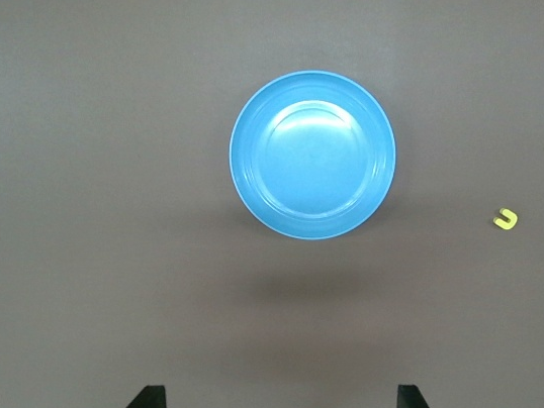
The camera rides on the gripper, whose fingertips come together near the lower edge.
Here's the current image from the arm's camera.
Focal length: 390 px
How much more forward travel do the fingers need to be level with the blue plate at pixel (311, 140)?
Around 332 millimeters to go.

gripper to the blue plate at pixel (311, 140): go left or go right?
Easy: right.

